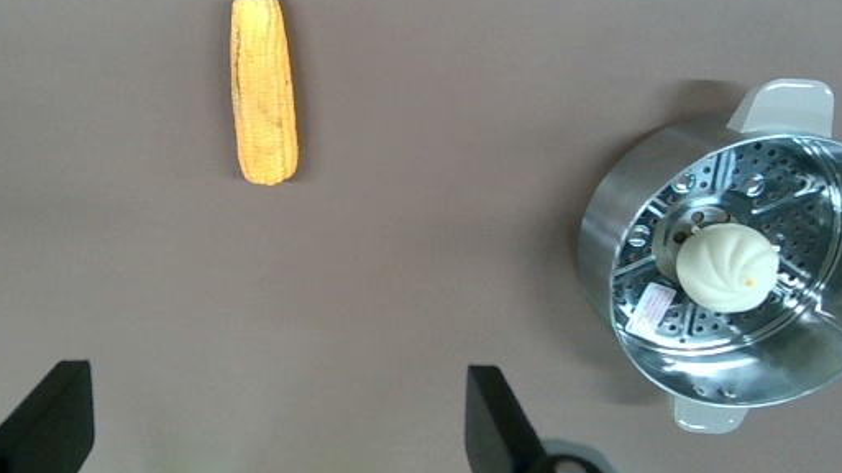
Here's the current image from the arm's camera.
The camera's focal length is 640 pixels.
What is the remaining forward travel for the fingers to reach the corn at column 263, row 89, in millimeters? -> Approximately 341 mm.
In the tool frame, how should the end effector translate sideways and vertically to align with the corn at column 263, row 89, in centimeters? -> 3.6 cm left, 6.7 cm up.
